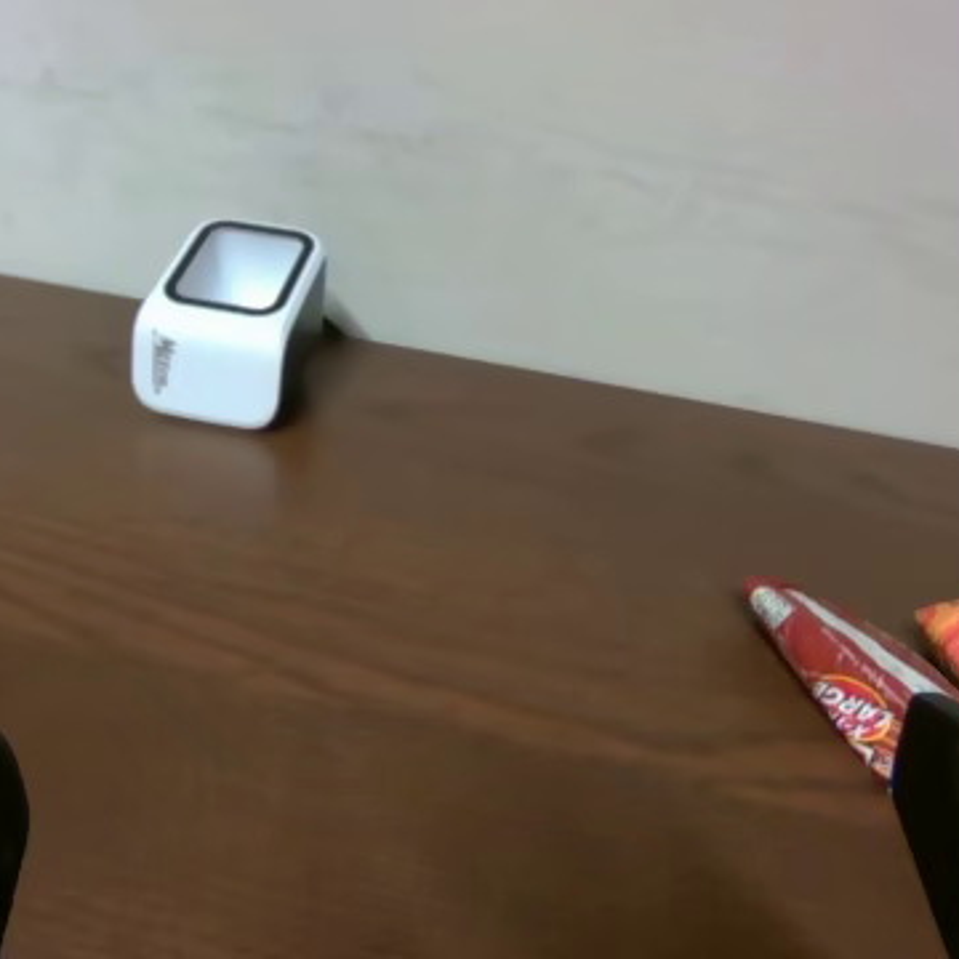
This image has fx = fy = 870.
### I'd like the distance from the camera to the white scanner box at column 227, row 318. (Unit: inches) Digits only.
18.8

### L/R offset to the white scanner box at column 227, row 318 from the tips? (Unit: inches) Digits only. Count right as positive.
-4.7

